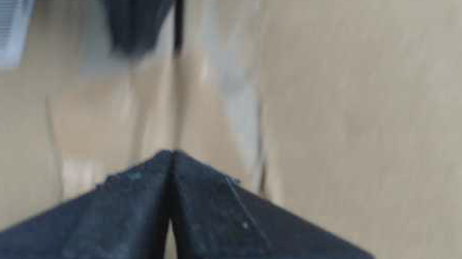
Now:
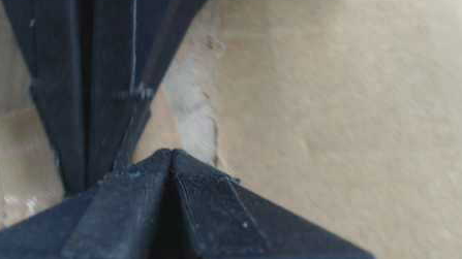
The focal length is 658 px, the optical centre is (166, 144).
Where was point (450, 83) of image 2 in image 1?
out of view
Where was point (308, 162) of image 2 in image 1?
[344, 146]
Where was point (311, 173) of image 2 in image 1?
[346, 157]
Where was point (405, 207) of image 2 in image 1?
[433, 190]
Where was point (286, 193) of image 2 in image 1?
[323, 174]
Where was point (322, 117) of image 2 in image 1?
[357, 104]
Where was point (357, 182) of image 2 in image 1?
[389, 165]
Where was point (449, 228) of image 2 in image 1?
out of view
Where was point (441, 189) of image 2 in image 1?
out of view
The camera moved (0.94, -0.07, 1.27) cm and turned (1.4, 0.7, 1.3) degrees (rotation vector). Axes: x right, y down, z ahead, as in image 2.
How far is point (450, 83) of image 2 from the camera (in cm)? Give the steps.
In image 1: out of view, so can't triangulate
Depth ≈ 15.8 cm
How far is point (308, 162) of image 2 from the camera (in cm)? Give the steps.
In image 1: (344, 146)
Lens distortion: small
Corrected for the turn = (344, 146) rotated by (-1.4, -0.7, -1.3) degrees = (336, 158)
Parallax in x = 336 − 308 = 28 px
Pixels from centre = 336 − 166 = 170 px
Depth = (focal length × move right − pixels from centre × move ahead) / parallax = (658 × 0.94 − 170 × 1.27) / 28 = (618.52 − 215.9) / 28 = 402.62 / 28 = 14.4 cm
